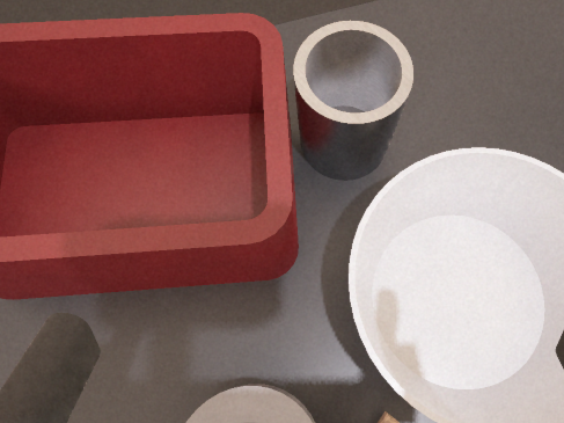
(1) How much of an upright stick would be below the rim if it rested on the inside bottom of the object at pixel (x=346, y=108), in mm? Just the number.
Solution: 57
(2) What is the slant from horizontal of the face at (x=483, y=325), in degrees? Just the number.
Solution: 0
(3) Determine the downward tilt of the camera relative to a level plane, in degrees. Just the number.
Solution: 71
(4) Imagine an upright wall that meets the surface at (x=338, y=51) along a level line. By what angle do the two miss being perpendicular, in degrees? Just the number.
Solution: 89
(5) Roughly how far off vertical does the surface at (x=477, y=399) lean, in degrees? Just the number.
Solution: 17
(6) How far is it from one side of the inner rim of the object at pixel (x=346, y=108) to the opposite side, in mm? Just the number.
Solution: 39
